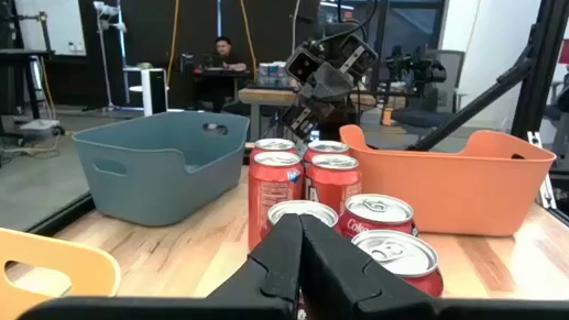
the surface at (353, 234) range from camera	27.8 cm
the surface at (31, 297) distance from the surface at (88, 75)	435.9 cm
the surface at (31, 297) distance from viewpoint	25.9 cm
the surface at (118, 155) observed depth	47.3 cm
real distance the surface at (54, 161) to the surface at (473, 143)	363.6 cm
the surface at (54, 161) vs the surface at (538, 245) nearer camera	the surface at (538, 245)
nearer the camera, the surface at (88, 75) or the surface at (473, 143)	the surface at (473, 143)
line length the surface at (353, 234) to the surface at (118, 155)	34.7 cm
